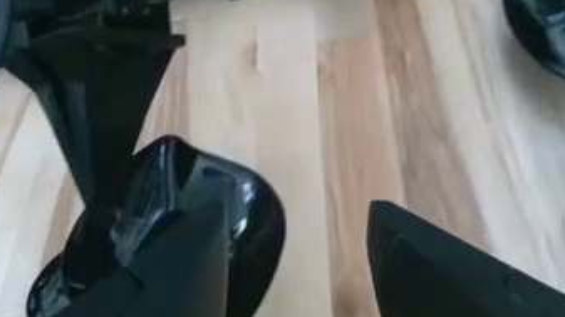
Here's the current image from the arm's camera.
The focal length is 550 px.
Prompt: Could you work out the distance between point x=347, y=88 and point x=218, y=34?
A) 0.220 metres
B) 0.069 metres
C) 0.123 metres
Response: C) 0.123 metres

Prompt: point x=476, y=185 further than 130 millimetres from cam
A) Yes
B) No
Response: A) Yes

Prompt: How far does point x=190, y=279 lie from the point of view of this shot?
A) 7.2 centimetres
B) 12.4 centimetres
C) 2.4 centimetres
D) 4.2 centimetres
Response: A) 7.2 centimetres

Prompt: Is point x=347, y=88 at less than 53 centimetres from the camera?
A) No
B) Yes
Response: B) Yes

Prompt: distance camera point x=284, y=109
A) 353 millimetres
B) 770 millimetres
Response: A) 353 millimetres

